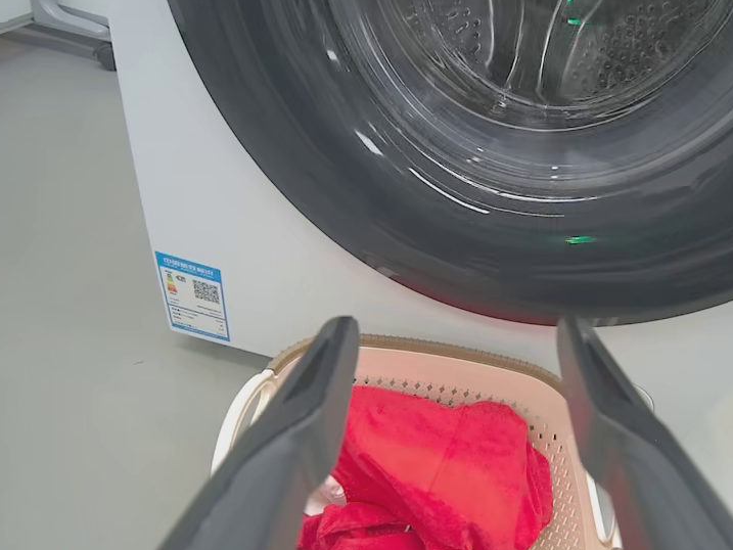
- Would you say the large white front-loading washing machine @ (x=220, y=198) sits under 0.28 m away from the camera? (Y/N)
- N
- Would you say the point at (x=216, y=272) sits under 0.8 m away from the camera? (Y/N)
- Y
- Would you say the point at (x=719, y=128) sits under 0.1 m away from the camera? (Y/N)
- N
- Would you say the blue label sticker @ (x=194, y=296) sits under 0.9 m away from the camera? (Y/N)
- Y
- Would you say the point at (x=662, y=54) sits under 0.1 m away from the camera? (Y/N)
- N
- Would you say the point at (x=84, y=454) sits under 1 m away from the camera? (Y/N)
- Y
